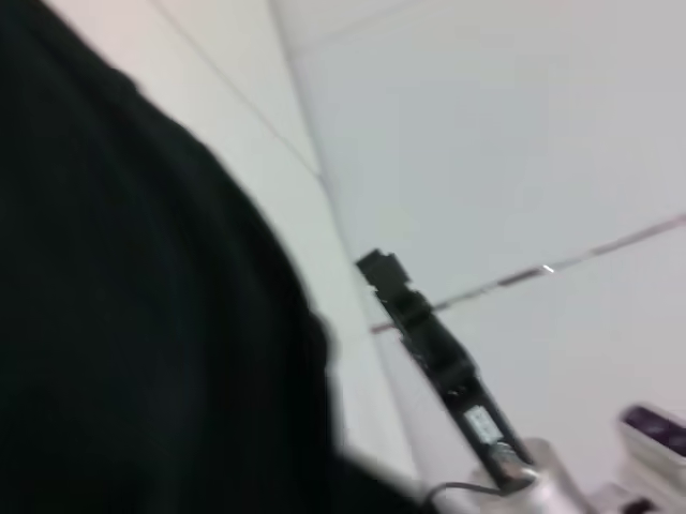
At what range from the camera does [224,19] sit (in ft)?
1.99

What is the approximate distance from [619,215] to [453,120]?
8.37 inches

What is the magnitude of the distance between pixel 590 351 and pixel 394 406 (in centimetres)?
21.7

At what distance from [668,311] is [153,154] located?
0.58 m

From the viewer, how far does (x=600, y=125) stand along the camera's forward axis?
72.9 centimetres

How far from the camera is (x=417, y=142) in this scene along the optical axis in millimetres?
781

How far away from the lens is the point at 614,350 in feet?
2.27

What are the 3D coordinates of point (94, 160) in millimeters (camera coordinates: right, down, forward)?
(-95, -40, 260)

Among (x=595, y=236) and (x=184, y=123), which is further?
(x=595, y=236)

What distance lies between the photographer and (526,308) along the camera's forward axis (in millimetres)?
722

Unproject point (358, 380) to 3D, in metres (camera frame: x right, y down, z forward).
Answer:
(0.021, 0.112, 0.609)

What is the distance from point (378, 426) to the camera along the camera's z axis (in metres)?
0.62

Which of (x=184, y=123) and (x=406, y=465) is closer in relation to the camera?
(x=184, y=123)

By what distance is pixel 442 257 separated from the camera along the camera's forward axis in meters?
0.76

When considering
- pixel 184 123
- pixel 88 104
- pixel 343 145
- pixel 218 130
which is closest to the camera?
pixel 88 104

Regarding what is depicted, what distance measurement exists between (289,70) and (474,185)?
0.28m

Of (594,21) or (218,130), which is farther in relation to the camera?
(594,21)

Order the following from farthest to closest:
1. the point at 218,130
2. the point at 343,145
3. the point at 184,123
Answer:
the point at 343,145, the point at 218,130, the point at 184,123

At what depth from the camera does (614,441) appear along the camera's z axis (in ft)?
2.24

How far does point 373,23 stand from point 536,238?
335 mm

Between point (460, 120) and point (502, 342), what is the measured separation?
263mm

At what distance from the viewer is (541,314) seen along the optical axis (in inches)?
28.22

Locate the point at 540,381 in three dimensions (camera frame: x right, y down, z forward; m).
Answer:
(0.221, 0.130, 0.707)
